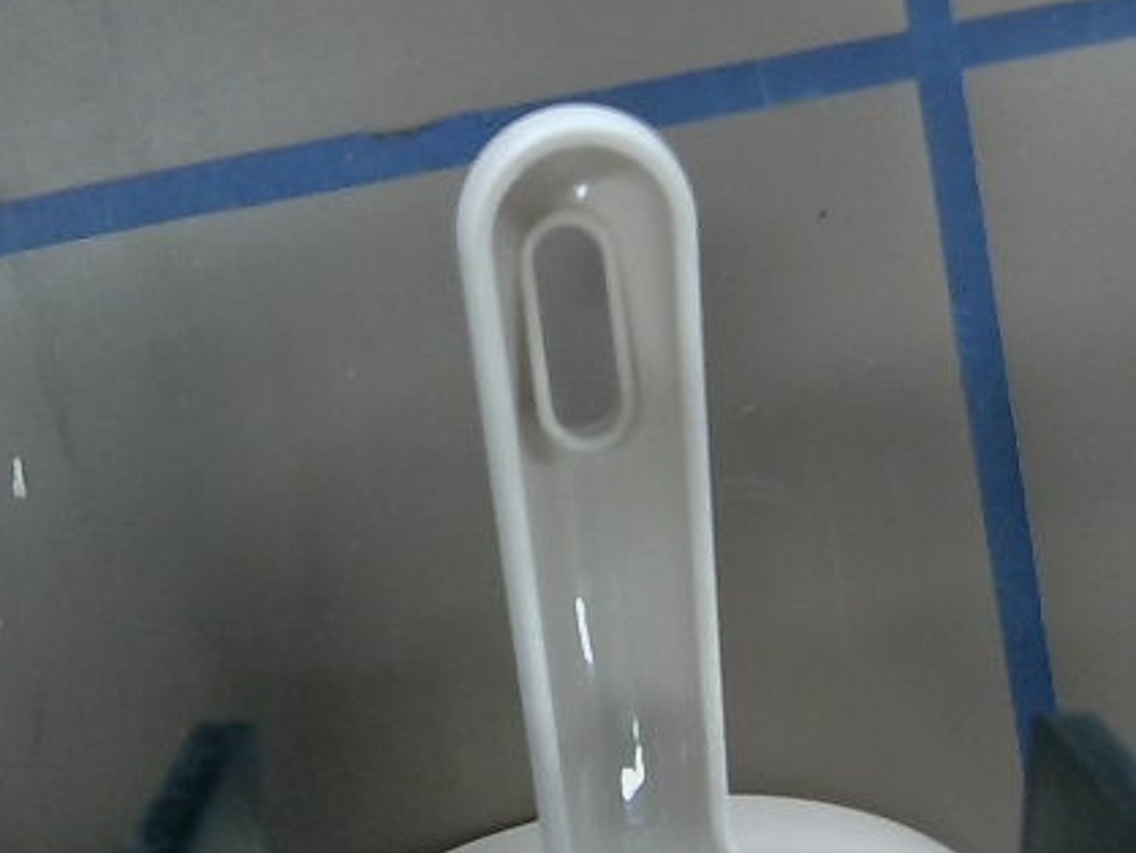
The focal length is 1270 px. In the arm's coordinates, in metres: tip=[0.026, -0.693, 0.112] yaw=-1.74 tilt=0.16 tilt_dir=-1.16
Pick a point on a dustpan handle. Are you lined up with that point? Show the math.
Dustpan handle: pixel (588, 479)
Going straight down, the gripper lands at: (595, 639)
Offset right in the image ~ -0.002 m
Offset up in the image ~ 0.027 m
Image right, in the arm's axes = (cos(yaw), sin(yaw)) = (cos(-1.74), sin(-1.74)) = (-0.168, -0.986)
Image up, in the arm's axes = (-sin(yaw), cos(yaw)) = (0.986, -0.168)
Move = offset right * image right + offset up * image up = -0.002 * (-0.168, -0.986) + 0.027 * (0.986, -0.168) = (0.027, -0.003) m
New position = tip + move = (0.026, -0.693) + (0.027, -0.003) = (0.053, -0.696) m
Distance to move = sqrt(0.027**2 + (-0.003)**2) = 0.027 m
Lined up (within 0.02 m)? 0.027 >= 0.02, so no
